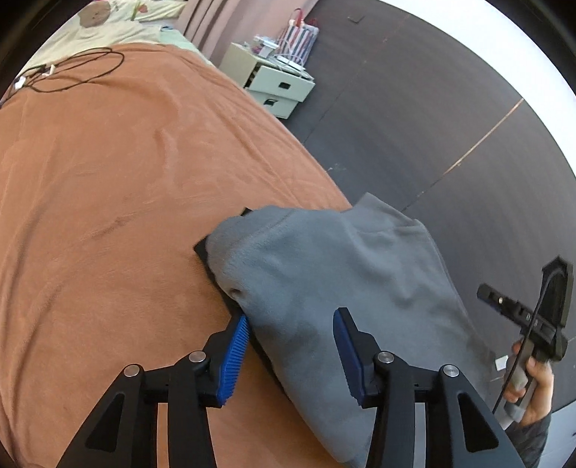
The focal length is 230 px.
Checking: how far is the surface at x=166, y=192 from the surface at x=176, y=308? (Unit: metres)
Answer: 0.12m.
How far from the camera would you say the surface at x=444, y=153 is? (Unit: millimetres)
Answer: 809mm.
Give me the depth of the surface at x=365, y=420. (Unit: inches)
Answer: 4in.
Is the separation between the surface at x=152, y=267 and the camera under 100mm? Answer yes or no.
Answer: No.
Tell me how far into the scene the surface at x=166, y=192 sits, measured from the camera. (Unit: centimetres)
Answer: 21cm.
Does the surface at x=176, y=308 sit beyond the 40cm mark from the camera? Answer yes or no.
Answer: No.
